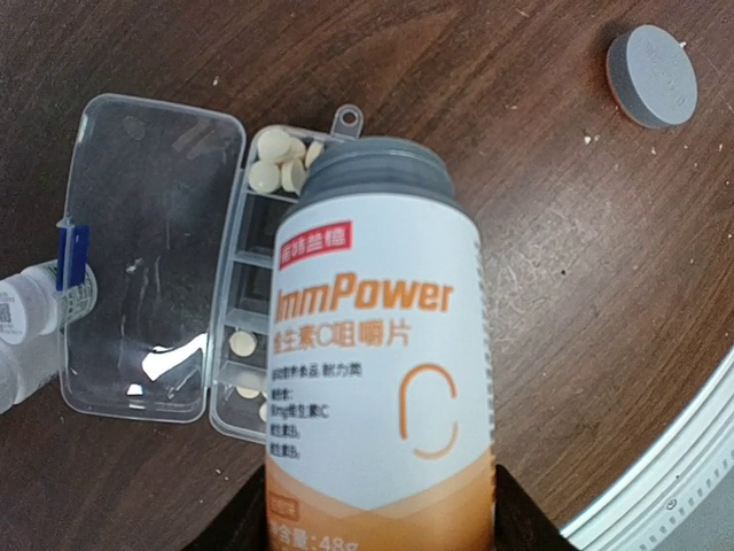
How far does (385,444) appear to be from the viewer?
2.37 inches

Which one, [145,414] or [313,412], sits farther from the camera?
[145,414]

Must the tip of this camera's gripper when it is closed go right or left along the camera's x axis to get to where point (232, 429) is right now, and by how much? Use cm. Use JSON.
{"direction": "left", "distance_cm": 6.5}

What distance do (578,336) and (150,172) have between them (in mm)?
213

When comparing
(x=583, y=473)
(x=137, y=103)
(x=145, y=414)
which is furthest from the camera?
(x=583, y=473)

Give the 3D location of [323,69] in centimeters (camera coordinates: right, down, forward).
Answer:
(-2.2, -8.8, 14.0)

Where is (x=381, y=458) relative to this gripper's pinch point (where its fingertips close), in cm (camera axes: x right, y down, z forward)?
(0.0, -2.5, -3.3)

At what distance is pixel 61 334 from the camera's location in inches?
5.95

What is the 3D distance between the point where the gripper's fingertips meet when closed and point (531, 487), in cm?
14.8

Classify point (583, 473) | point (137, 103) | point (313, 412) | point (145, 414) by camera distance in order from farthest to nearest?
point (583, 473), point (145, 414), point (137, 103), point (313, 412)

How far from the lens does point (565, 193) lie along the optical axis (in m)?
0.158

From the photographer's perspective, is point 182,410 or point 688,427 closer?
point 182,410

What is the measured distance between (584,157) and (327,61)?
122 millimetres

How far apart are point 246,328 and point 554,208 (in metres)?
0.144

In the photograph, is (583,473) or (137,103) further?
(583,473)

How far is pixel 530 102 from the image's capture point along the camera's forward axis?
0.148 m

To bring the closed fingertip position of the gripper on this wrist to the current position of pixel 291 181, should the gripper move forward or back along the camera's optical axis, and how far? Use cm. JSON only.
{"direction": "forward", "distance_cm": 4.0}

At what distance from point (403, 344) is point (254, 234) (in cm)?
10.4

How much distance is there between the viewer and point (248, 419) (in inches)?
6.36

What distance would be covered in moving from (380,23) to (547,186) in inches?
3.99

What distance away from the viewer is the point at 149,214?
5.74 inches

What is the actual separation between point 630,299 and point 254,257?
183 millimetres

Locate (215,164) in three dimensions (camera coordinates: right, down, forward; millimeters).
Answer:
(-67, -50, 144)

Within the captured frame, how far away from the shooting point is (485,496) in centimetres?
6.6

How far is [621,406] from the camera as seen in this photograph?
18.6 centimetres

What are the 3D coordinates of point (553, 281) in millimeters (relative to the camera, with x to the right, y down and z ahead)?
(82, -2, 166)

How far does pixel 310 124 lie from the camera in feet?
0.473
